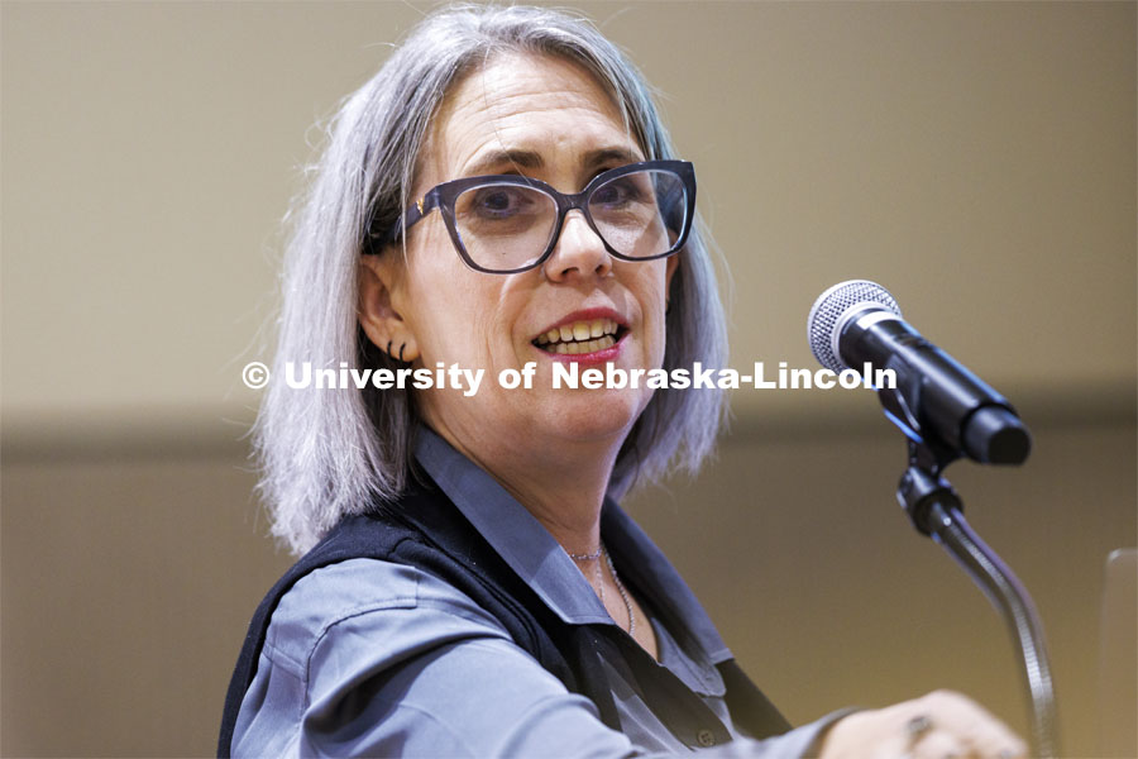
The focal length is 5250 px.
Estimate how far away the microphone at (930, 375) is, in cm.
228.6
